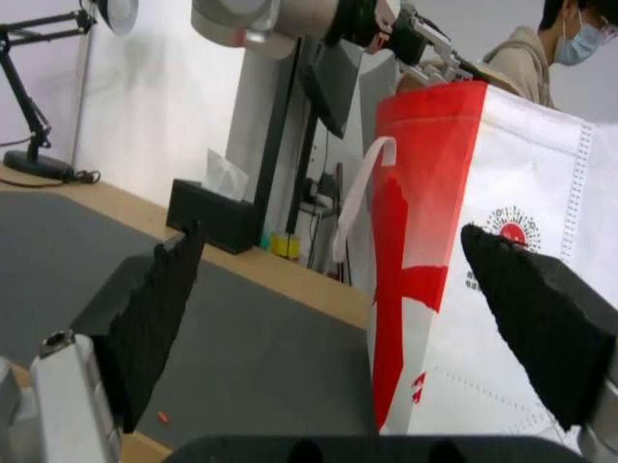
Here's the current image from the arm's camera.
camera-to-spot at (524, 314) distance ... 92 millimetres
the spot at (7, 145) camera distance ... 1018 millimetres
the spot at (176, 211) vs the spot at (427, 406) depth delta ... 529 millimetres
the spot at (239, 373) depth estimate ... 374 millimetres
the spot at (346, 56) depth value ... 1307 millimetres
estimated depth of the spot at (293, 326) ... 529 millimetres
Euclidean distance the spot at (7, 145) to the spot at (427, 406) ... 1379 millimetres
